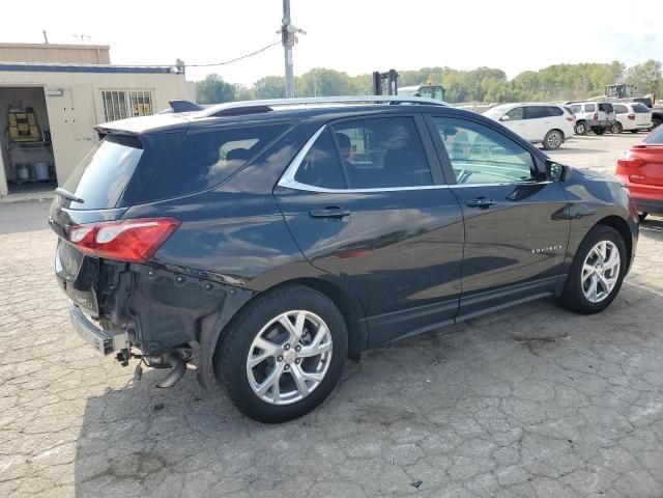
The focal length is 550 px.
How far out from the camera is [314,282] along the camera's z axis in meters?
3.22

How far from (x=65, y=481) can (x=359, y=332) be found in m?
1.78

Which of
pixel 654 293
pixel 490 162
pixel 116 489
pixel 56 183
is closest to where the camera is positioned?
pixel 116 489

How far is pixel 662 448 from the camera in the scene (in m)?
2.89

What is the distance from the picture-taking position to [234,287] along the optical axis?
2.90 m

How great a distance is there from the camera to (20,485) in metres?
2.76

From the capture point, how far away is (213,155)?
3021 mm

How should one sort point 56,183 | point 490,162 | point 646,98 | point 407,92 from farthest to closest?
1. point 646,98
2. point 407,92
3. point 56,183
4. point 490,162

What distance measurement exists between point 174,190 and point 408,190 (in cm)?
147

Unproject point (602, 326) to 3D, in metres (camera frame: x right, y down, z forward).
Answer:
(2.21, 0.63, 4.48)

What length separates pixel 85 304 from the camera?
3031mm

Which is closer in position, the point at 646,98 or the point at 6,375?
the point at 6,375

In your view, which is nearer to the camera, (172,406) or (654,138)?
(172,406)

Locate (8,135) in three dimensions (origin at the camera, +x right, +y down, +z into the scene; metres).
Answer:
(-8.57, -3.01, 14.61)

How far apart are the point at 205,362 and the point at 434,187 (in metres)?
1.83

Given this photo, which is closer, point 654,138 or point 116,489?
point 116,489

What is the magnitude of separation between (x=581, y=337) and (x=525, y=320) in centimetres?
50

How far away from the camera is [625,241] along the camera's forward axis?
4.80m

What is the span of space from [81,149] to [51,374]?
1099cm

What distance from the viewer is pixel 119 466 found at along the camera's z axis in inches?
114

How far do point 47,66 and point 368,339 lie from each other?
12.3 m

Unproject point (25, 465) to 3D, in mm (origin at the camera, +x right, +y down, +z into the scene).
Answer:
(-1623, 1145, 2916)

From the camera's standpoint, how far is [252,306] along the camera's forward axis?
9.81ft
